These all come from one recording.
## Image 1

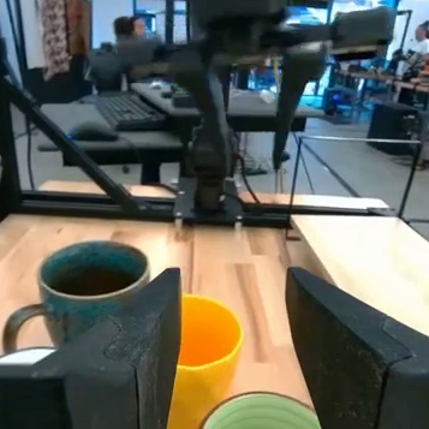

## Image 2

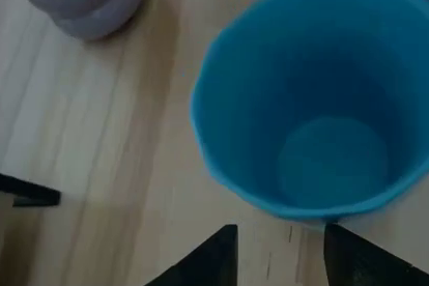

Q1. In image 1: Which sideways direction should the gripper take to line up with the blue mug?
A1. Left.

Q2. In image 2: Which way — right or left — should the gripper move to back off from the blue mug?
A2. Left.

